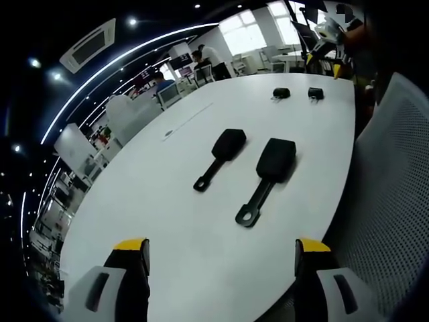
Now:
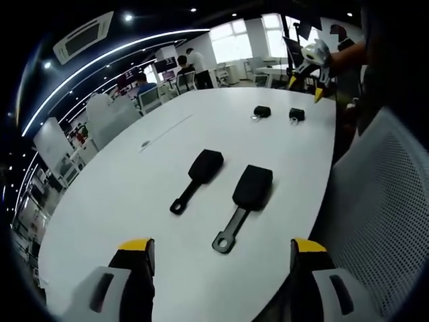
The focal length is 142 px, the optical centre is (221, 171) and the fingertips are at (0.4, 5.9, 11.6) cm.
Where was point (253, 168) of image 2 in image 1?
[275, 140]
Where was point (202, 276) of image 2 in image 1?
[224, 253]
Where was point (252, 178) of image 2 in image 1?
[275, 150]
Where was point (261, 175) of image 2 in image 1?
[283, 147]
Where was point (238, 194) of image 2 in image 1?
[262, 167]
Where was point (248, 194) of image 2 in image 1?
[272, 166]
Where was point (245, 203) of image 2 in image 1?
[269, 175]
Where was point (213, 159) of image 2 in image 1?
[235, 137]
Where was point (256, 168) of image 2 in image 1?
[278, 140]
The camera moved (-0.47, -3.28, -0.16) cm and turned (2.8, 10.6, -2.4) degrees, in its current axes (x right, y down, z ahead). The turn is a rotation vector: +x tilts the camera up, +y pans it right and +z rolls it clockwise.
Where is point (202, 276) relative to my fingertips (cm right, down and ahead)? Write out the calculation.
Match in image 1: (224, 253)
Lens distortion: too large to triangulate
Estimated depth ≈ 16.6 cm
Right of the camera ≈ -2.8 cm
Down from the camera ≈ 15.5 cm
From the fingertips = (right, down, depth) − fingertips = (-2.8, 15.5, 16.6) − (0.4, 5.9, 11.6) = (-3.2, 9.6, 5.0) cm
Would the fingertips close on that exact spot? no
